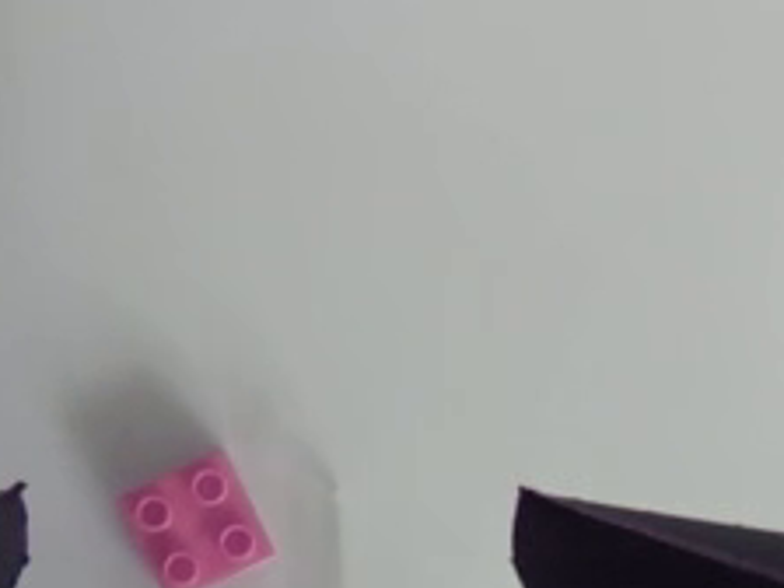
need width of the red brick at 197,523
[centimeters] 3.3
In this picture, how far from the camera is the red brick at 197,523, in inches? 8.1
